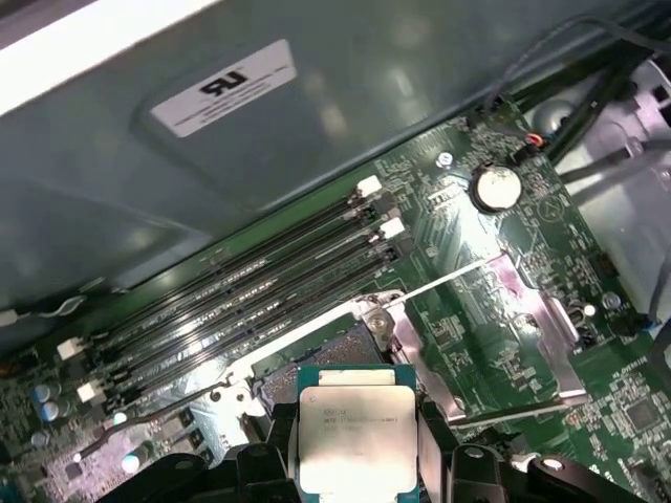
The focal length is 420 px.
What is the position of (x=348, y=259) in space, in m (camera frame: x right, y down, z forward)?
(0.007, 0.002, 0.192)

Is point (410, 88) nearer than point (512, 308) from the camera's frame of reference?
Yes

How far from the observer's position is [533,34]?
0.153 metres

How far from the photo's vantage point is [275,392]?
0.187 metres

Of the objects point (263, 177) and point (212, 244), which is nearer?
point (263, 177)

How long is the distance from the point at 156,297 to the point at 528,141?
0.593ft

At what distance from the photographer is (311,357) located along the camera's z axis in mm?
188

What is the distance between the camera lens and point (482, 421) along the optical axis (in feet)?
0.564

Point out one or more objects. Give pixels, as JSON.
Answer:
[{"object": "thin wire lever", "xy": [451, 278]}, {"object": "cpu cover", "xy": [541, 321]}]

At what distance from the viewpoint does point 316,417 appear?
151mm

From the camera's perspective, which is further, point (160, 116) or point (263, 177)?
point (263, 177)

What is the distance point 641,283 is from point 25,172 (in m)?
0.248

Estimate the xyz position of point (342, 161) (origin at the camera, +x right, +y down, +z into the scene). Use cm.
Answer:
(0.4, -4.2, 18.6)

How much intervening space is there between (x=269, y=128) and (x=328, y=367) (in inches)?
3.49

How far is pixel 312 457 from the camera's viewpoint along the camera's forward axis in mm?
149

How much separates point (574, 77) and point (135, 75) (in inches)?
8.78

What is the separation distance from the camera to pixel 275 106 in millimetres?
104

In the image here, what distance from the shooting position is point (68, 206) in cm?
9.9
